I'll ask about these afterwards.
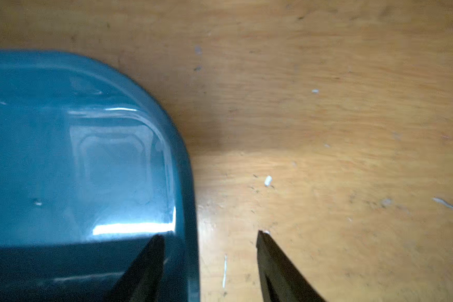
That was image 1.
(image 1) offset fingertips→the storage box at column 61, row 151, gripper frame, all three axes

left: 10.2cm; up: 2.8cm; forward: 4.5cm

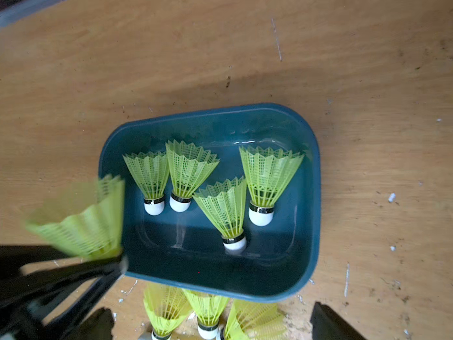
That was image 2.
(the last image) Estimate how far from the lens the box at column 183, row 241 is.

28.9cm

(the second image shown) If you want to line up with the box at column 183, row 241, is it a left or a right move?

left

